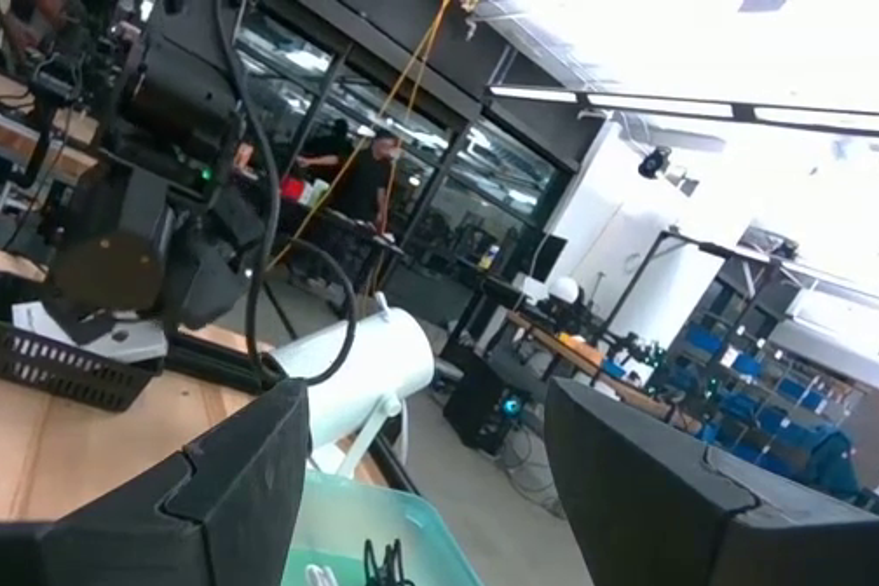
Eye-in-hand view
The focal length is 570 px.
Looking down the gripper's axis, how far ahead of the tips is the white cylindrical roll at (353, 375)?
about 0.37 m

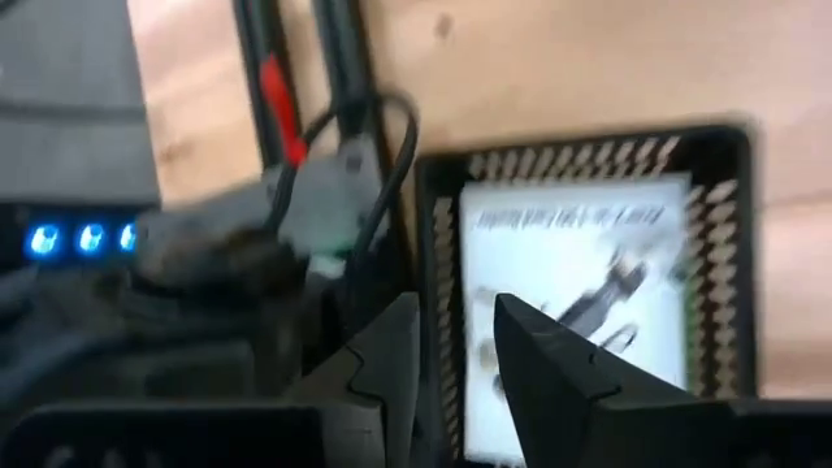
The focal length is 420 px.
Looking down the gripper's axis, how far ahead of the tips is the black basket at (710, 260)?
about 0.08 m

